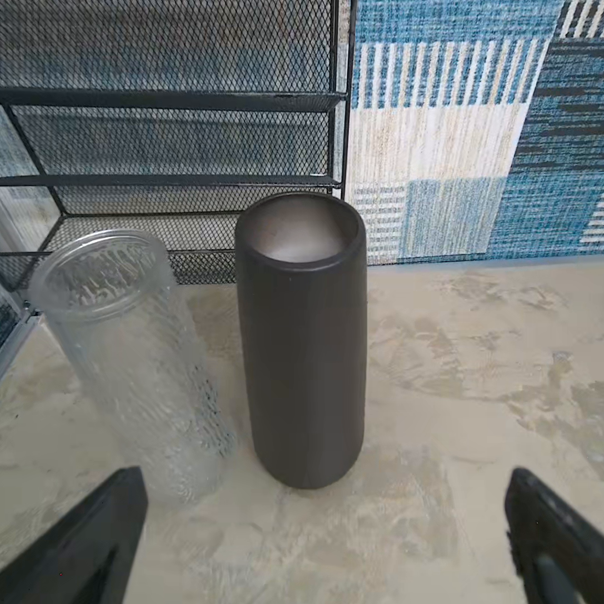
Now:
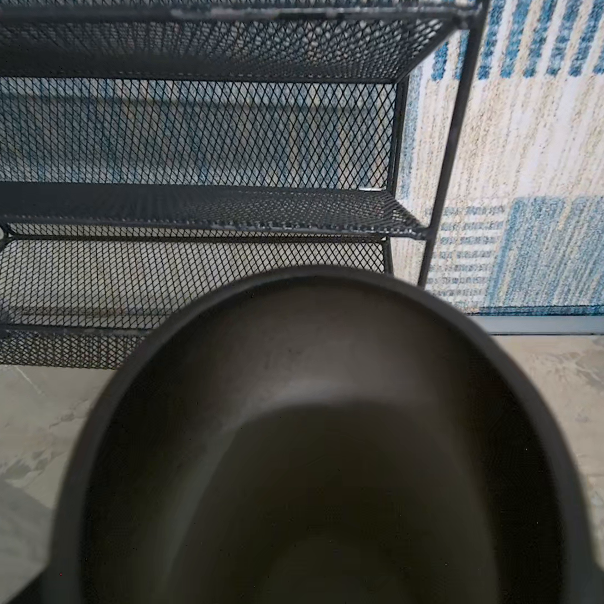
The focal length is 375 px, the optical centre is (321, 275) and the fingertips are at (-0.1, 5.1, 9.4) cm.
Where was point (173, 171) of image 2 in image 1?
[185, 166]
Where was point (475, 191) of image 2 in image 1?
[384, 177]
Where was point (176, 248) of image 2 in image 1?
[185, 219]
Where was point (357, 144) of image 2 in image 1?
[308, 147]
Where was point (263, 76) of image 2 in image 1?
[251, 108]
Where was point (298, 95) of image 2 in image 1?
[271, 118]
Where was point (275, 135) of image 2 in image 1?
[257, 142]
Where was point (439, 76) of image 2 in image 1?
[355, 106]
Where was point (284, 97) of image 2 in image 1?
[263, 119]
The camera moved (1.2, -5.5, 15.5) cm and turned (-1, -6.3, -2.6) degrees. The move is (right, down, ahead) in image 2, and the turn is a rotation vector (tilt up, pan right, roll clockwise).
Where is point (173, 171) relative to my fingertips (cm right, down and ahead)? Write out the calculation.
Same point in image 1: (185, 166)
Lens distortion: small
With the camera's turn undone = (185, 166) rotated by (1, 6.3, 2.6) degrees = (234, 157)
Parallax in x = 234 − 173 = 61 px
Pixels from centre = 234 − 321 = -87 px
Depth = (focal length × move right − pixels from centre × move ahead) ÷ parallax = (375 × 1.2 − (-87) × 15.5) ÷ 61 = (450 − (-1348.5)) ÷ 61 = 1798.5 ÷ 61 = 29.5 cm
Right of the camera ≈ -11.7 cm
Down from the camera ≈ -7.6 cm
From the fingertips = (right, down, depth) − fingertips = (-11.7, -7.6, 29.5) − (-0.1, 5.1, 9.4) = (-11.6, -12.7, 20.1) cm
Would closing now pinch that exact spot? no
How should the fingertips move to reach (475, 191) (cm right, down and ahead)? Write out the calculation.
Same point in image 1: (384, 177)
Lens distortion: small
With the camera's turn undone = (384, 177) rotated by (1, 6.3, 2.6) degrees = (432, 171)
Parallax in x = 432 − 475 = -43 px
Pixels from centre = 432 − 321 = 111 px
Depth = (focal length × move right − pixels from centre × move ahead) ÷ parallax = (375 × 1.2 − 111 × 15.5) ÷ (-43) = (450 − 1720.5) ÷ (-43) = -1270.5 ÷ (-43) = 29.5 cm
Right of the camera ≈ 12.2 cm
Down from the camera ≈ -6.2 cm
From the fingertips = (right, down, depth) − fingertips = (12.2, -6.2, 29.5) − (-0.1, 5.1, 9.4) = (12.3, -11.3, 20.1) cm
Would closing now pinch that exact spot? no
